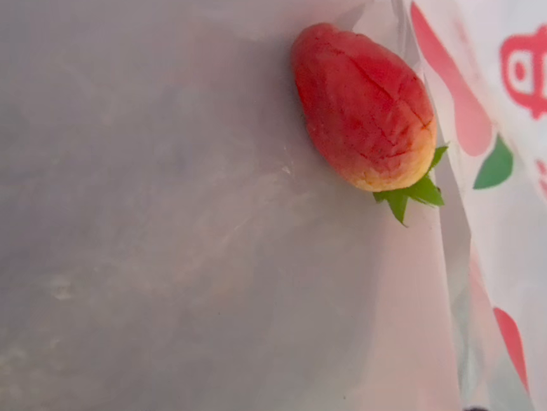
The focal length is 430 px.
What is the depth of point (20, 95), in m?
0.114
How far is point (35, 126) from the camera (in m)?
0.117
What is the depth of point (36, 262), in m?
0.120
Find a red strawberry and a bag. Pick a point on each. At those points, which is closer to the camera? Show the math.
Red strawberry: pixel (364, 110), depth: about 15.8 cm
Bag: pixel (80, 150), depth: about 12.5 cm
Compare the depths: 12.5 < 15.8
Answer: bag
